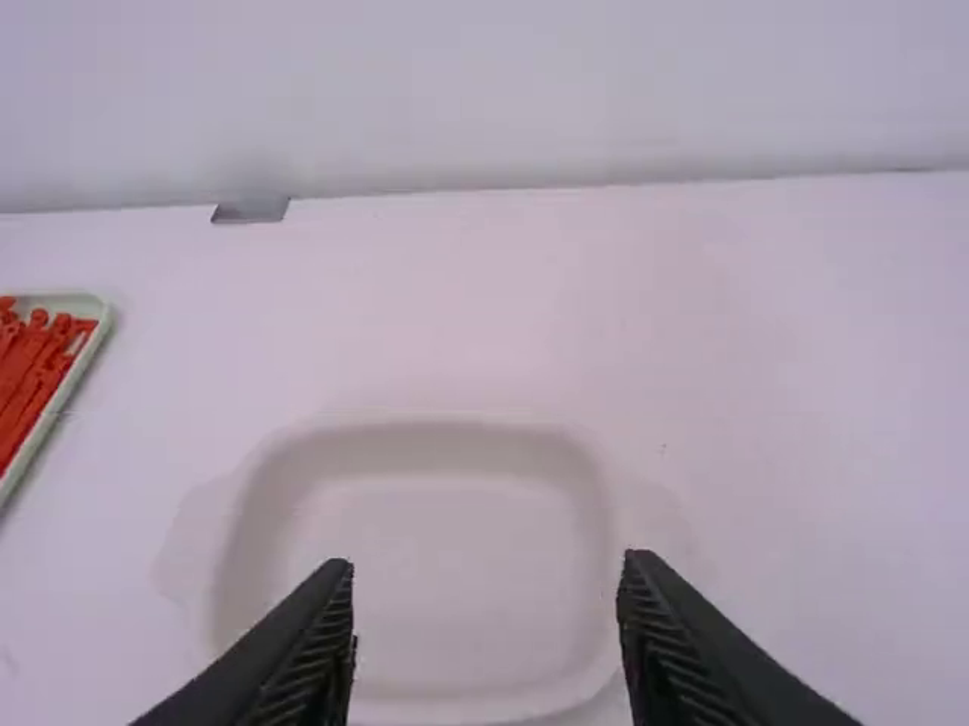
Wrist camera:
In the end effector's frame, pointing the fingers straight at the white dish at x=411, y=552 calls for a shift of 4.1 cm left and 14.7 cm down.
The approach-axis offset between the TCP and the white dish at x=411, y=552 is 16.6 cm.
